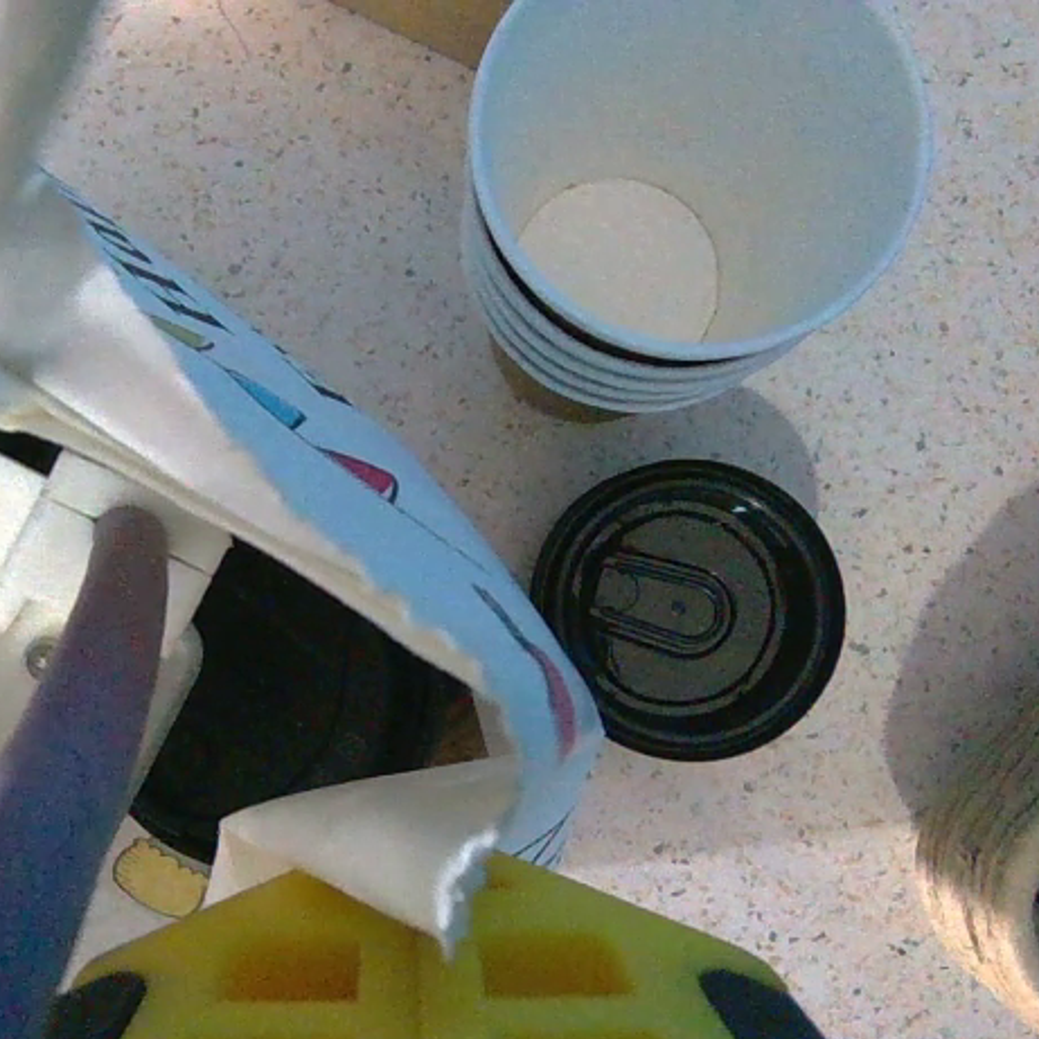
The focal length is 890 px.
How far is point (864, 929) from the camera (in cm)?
29.6
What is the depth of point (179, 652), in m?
0.12
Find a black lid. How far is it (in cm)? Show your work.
Location: (688, 580)
Opposite edges: (627, 474), (772, 737)
Apparent size = sqrt((772 - 627)^2 + (737 - 474)^2) = 300 px
True size ≈ 8.8 cm
Depth = focal length * true size / apparent size = 890 * 8.8 / 300 = 26.1 cm
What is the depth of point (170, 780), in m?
0.20
